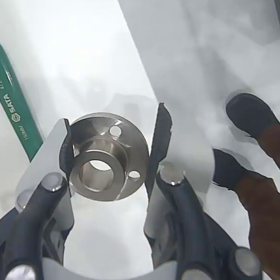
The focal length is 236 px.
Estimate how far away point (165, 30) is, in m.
0.735
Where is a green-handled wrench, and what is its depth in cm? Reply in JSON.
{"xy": [6, 91], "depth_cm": 19.3}
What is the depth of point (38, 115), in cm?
20.4
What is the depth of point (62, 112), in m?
0.199
